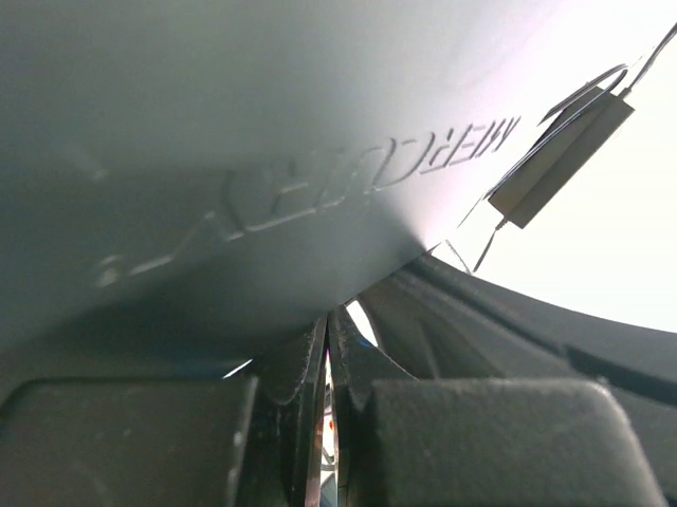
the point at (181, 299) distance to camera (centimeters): 6.0
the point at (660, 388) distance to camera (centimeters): 10.9
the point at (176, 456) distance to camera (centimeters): 3.1
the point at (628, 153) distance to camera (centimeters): 53.2
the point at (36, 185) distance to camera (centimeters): 3.2
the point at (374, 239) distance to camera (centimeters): 10.1
